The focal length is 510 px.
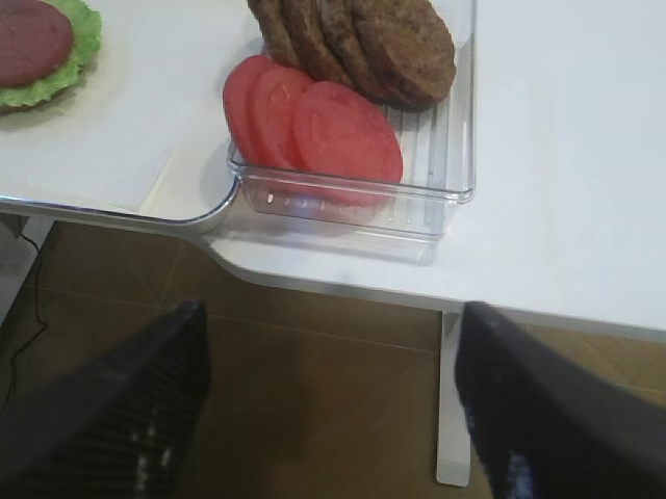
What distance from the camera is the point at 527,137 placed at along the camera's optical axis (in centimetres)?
35.1

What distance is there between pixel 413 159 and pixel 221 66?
0.525ft

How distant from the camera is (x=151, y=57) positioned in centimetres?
37.9

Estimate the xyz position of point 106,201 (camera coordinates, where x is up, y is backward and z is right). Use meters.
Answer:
(0.020, -0.313, -0.140)

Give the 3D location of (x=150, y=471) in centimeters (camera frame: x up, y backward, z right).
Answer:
(-4.4, -9.5, -3.4)

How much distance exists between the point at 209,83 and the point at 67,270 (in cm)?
95.1

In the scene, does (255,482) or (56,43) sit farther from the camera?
(255,482)

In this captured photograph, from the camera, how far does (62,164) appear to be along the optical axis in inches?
12.84

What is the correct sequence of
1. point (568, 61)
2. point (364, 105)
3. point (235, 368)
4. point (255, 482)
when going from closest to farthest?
point (364, 105), point (568, 61), point (255, 482), point (235, 368)

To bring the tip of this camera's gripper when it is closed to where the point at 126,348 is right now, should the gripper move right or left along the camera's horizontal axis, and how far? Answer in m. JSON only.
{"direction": "left", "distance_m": 0.037}

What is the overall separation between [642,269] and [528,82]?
15.8cm

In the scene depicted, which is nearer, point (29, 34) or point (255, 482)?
point (29, 34)

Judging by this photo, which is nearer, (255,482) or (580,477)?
(580,477)

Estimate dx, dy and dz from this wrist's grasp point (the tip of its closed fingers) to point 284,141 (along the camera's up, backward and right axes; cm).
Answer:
(7.6, -15.8, -2.8)

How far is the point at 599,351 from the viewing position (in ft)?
3.609

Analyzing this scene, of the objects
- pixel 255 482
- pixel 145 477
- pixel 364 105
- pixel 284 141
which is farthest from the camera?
pixel 255 482

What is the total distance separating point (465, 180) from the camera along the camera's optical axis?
11.42 inches

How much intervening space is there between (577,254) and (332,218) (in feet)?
0.484

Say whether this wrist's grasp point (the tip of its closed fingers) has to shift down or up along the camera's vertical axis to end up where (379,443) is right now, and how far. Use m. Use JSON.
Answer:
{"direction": "down", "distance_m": 0.374}

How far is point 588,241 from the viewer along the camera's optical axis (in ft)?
1.016

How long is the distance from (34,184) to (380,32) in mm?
233

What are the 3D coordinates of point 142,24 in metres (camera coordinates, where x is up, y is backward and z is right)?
(0.163, -0.398, -0.151)

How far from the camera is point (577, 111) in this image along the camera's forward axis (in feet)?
1.196

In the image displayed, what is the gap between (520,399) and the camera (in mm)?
95

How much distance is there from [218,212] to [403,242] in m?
0.110

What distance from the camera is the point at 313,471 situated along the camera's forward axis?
3.097 feet

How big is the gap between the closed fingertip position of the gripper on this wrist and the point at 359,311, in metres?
0.995
